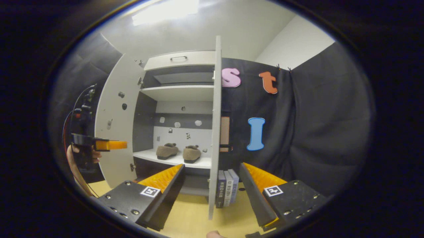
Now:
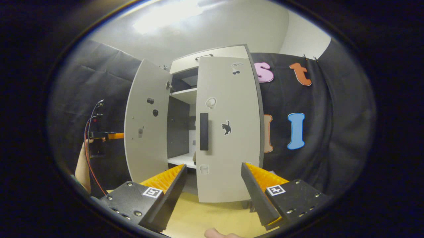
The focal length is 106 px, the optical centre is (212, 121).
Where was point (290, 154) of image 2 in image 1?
[249, 155]
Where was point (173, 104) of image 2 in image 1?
[142, 100]
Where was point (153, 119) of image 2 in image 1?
[122, 112]
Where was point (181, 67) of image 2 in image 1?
[156, 65]
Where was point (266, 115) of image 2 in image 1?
[225, 117]
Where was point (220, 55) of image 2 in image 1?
[194, 58]
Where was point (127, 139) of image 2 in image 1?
[97, 131]
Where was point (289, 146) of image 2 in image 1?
[248, 148]
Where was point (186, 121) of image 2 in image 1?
[152, 117]
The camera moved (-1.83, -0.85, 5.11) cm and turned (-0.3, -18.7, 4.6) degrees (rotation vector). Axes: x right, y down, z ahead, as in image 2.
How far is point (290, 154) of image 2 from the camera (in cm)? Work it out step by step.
Same point in image 1: (249, 155)
Lens distortion: too large to triangulate
Depth ≈ 64.5 cm
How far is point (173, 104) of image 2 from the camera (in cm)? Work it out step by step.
Same point in image 1: (142, 100)
Lens distortion: too large to triangulate
Depth ≈ 64.2 cm
